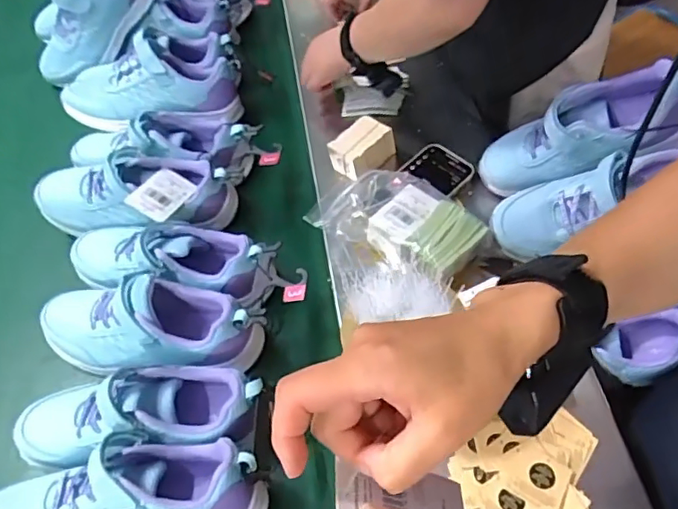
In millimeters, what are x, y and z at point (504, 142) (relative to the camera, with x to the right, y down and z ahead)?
(197, -132, 664)

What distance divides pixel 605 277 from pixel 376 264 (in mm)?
399

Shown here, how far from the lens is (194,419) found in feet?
1.829

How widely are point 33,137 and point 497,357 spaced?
913 mm

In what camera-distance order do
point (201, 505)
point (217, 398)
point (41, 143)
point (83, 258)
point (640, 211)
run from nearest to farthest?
point (640, 211) < point (201, 505) < point (217, 398) < point (83, 258) < point (41, 143)

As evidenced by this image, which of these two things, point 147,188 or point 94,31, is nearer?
point 147,188

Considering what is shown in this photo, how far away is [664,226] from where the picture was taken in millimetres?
304

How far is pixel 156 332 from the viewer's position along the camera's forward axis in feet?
1.885

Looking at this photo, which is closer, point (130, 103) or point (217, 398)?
point (217, 398)

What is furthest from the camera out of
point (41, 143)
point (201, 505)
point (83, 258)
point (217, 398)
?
point (41, 143)

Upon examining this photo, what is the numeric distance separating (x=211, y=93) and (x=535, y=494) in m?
0.660

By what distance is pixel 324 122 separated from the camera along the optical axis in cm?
84.1

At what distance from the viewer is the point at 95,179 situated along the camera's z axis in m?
0.725

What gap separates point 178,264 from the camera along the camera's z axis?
0.628 m

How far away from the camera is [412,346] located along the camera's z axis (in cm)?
24.5

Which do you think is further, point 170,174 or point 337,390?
point 170,174

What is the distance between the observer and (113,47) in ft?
3.173

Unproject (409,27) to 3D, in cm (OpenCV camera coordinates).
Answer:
(7.2, -22.6, 57.5)

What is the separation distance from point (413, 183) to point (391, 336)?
0.444 metres

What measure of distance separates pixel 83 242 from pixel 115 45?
421 millimetres

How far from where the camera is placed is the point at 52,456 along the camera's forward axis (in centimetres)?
53.8

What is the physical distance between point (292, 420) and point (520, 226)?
16.92 inches

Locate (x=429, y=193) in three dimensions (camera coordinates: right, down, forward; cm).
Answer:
(10.7, -7.2, 66.3)
